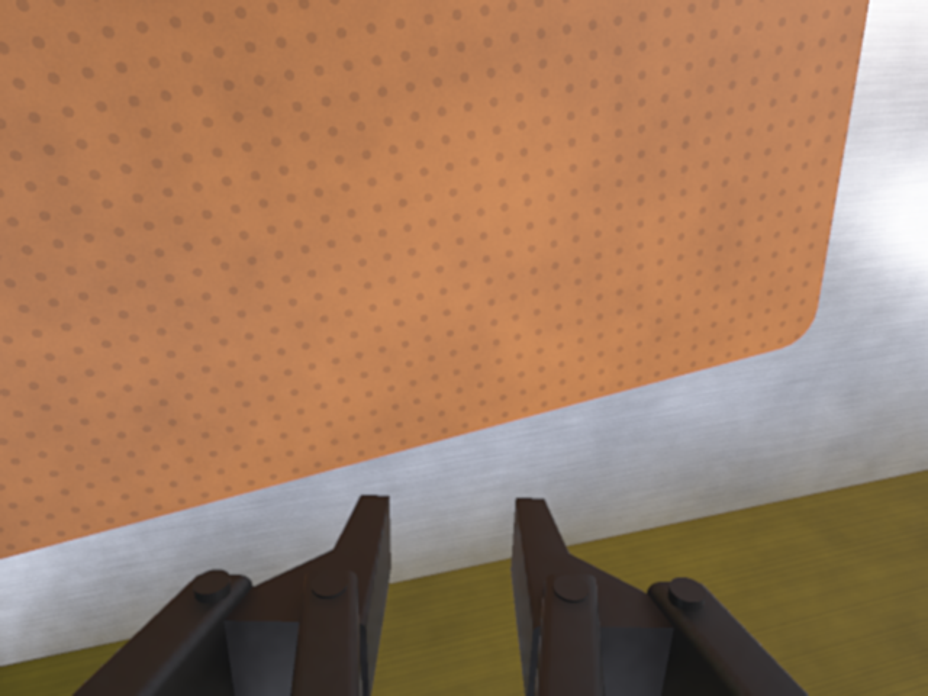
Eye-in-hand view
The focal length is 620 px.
Your fingertips get to the surface at (556, 183) if you move the hand 3.5 cm to the right, 4.4 cm up and 13.4 cm forward.
The distance from the fingertips to the surface at (376, 429) is 14.1 cm.
Distance from the claw tips to the surface at (715, 302) is estimated at 19.2 cm.
